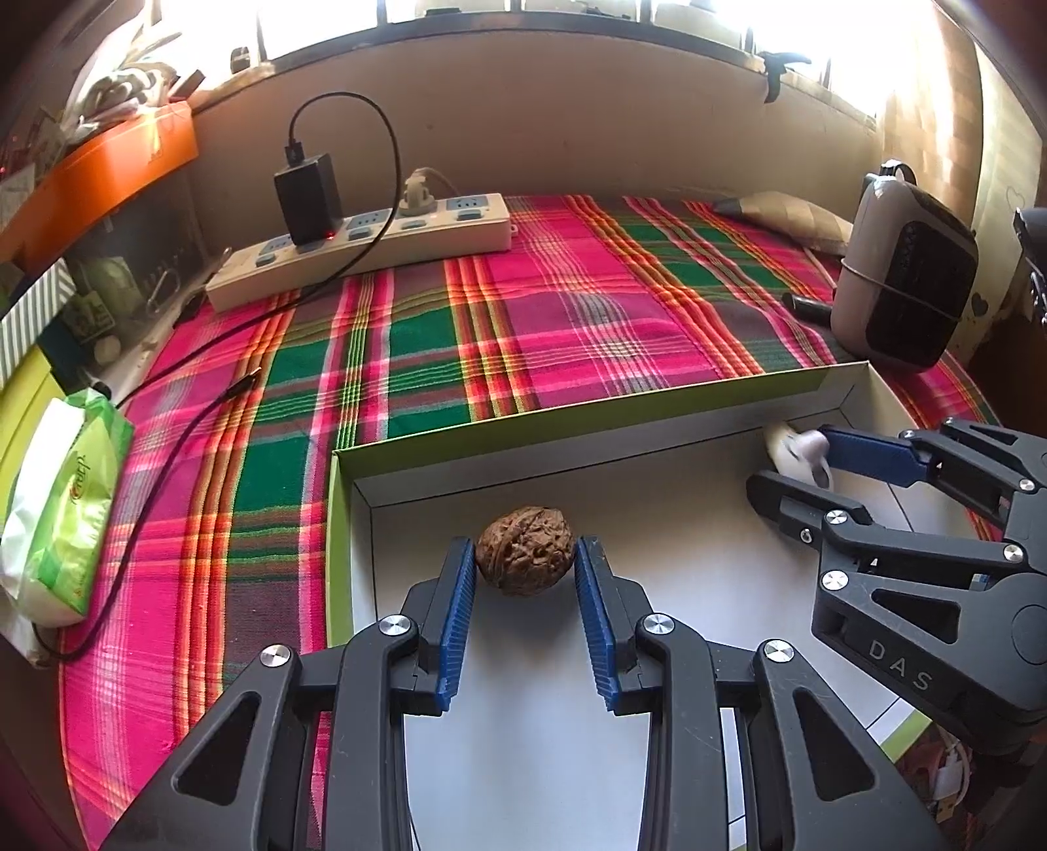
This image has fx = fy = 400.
If the power strip slid into the walnut, which way would the walnut get knocked from the camera's view, left or right?
(a) right
(b) left
Answer: a
For a grab at the centre of this view, which way should the robot correct to get the black charger, right or left?
(a) right
(b) left
Answer: b
In standard pixel coordinates, does the walnut have a smaller x-coordinate than the power strip?
(a) yes
(b) no
Answer: b
Does the walnut fail to be farther from the lens than the power strip?
(a) no
(b) yes
Answer: b
If pixel size alone were used to judge real size, would that method overestimate or underestimate the black charger relative to the walnut?
(a) overestimate
(b) underestimate
Answer: b
Once the photo is flipped left to right, which side of the frame holds the black charger, left or right?
(a) left
(b) right
Answer: b
